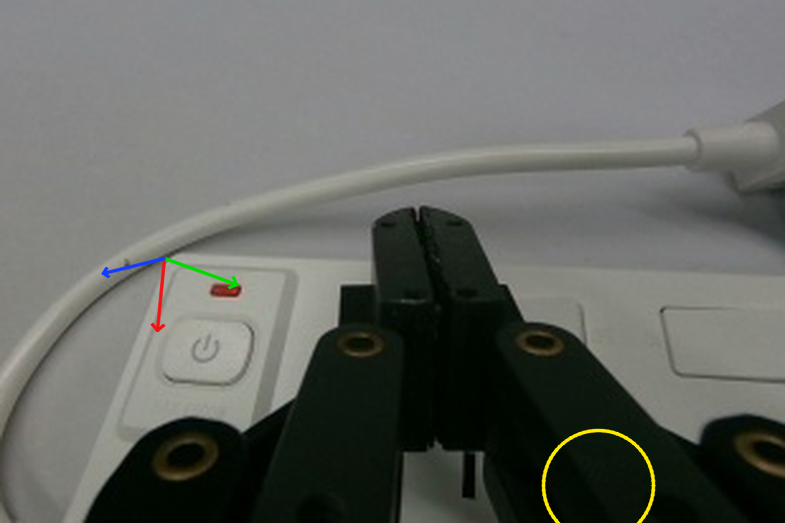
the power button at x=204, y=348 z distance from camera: 11 cm.
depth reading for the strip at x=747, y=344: 10 cm.
